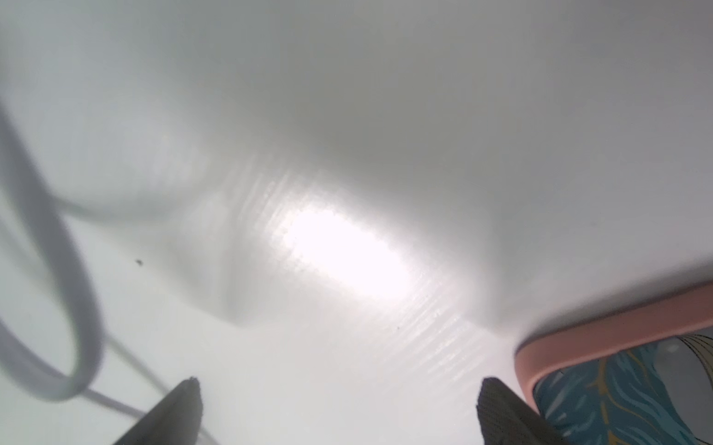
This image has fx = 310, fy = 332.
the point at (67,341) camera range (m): 0.113
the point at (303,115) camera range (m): 0.074
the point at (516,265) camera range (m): 0.098
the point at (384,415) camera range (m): 0.140
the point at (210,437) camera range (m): 0.148
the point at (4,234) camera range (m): 0.089
